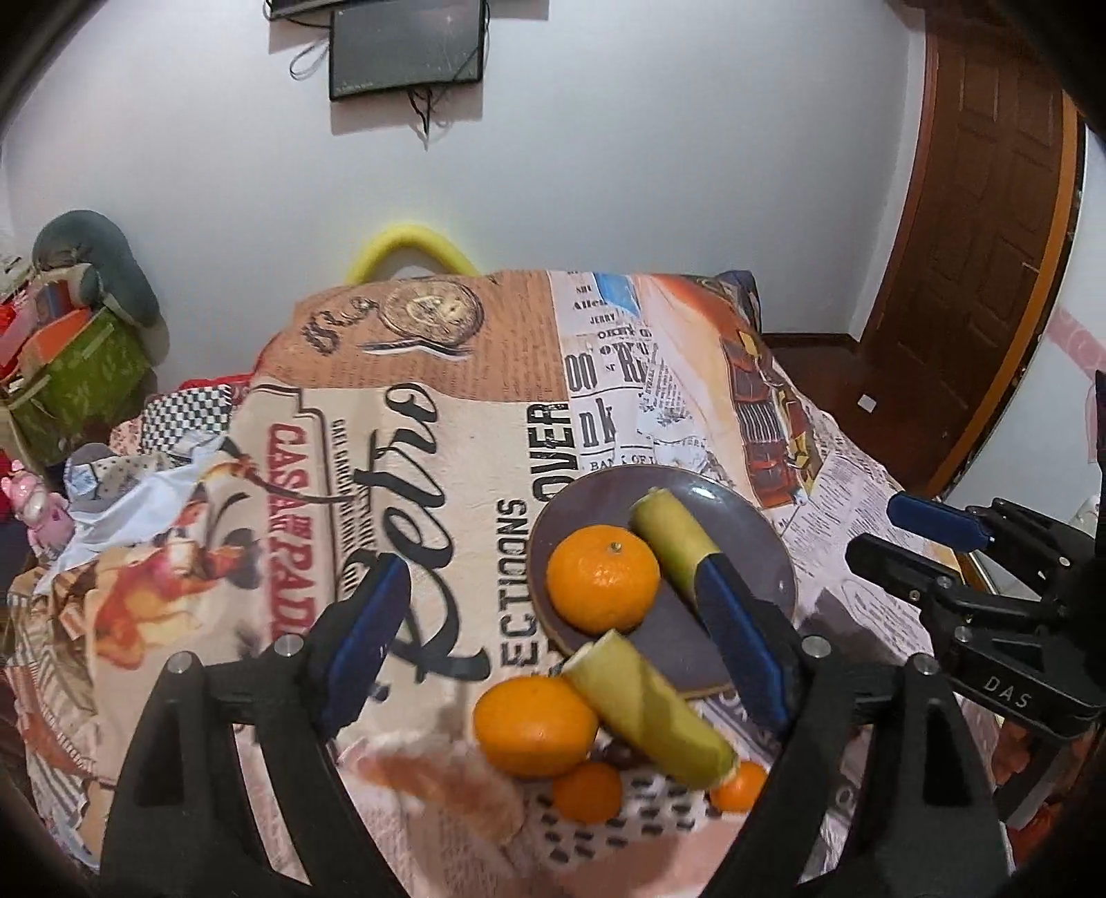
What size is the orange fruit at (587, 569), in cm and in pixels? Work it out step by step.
Real size ≈ 6.5 cm
Endpoints: (555, 548), (648, 610)
Apparent size = √((648 - 555)² + (610 - 548)²) = 112 px
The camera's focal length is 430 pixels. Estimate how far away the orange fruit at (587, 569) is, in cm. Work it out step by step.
Distance = focal length · real size / apparent size = 430 · 6.5 / 112 = 25.0 cm
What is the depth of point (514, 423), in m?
0.40
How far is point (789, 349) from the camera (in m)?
1.76
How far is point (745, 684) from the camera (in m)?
0.07
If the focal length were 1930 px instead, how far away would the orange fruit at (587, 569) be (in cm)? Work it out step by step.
Distance = focal length · real size / apparent size = 1930 · 6.5 / 112 = 112.0 cm
